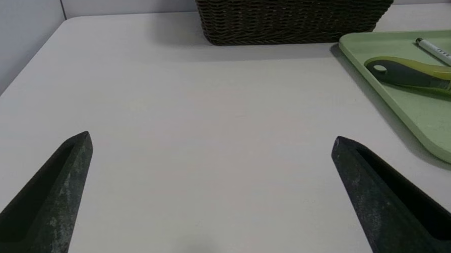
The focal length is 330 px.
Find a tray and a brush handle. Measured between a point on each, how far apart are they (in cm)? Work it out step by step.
Tray: pixel (444, 121), depth ~ 30.5 cm
Brush handle: pixel (434, 76), depth ~ 32.5 cm
Difference in the image plane ~ 4.8 cm
Depth difference = 32.5 - 30.5 = 2.0 cm
Distance = sqrt(difference in the image plane**2 + depth difference**2) = sqrt(4.8**2 + 2.0**2) = 5.2 cm
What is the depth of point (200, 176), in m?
0.266
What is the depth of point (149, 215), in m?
0.237
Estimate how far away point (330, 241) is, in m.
0.214
